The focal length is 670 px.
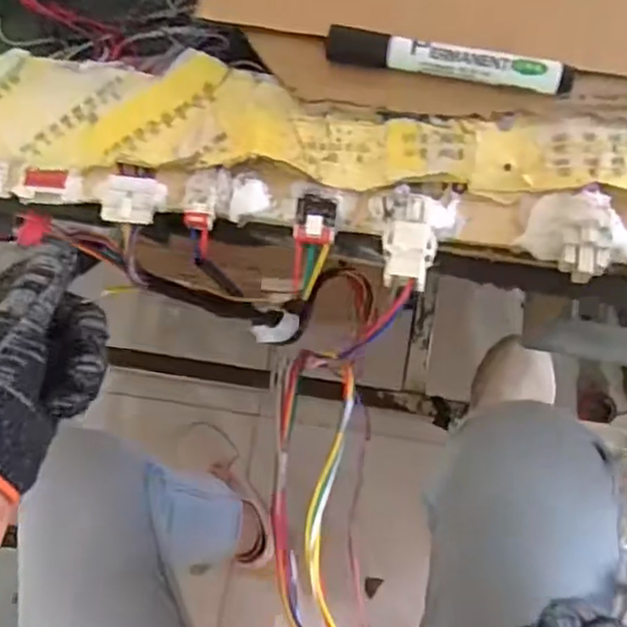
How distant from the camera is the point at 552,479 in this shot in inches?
16.68

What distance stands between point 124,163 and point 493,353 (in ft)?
1.898

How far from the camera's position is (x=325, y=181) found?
350 millimetres

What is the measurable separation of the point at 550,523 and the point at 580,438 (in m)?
0.058

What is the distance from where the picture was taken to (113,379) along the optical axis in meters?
0.971

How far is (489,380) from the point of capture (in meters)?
0.817

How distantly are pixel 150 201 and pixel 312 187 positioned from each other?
8.7cm

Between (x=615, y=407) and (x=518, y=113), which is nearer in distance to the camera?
(x=518, y=113)

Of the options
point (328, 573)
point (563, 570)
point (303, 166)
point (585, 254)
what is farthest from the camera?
point (328, 573)

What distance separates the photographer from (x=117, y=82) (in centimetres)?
37.8

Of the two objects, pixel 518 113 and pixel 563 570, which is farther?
pixel 563 570

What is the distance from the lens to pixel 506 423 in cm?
44.4

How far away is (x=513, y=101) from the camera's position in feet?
1.175

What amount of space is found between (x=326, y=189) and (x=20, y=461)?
0.203 m

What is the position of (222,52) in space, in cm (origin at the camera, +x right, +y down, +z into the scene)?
(-5.3, -15.1, 38.7)

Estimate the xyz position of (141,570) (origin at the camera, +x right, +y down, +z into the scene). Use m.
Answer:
(-0.147, 0.219, 0.570)

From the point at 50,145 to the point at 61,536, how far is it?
0.352 m

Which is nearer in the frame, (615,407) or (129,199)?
(129,199)

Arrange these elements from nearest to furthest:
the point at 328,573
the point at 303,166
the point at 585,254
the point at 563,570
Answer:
the point at 585,254 < the point at 303,166 < the point at 563,570 < the point at 328,573

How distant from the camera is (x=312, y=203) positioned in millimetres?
344

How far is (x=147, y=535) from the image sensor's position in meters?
0.588

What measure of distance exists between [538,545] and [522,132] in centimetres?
24.5

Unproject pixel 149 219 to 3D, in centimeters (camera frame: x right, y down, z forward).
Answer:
(-8.8, -5.1, 35.9)
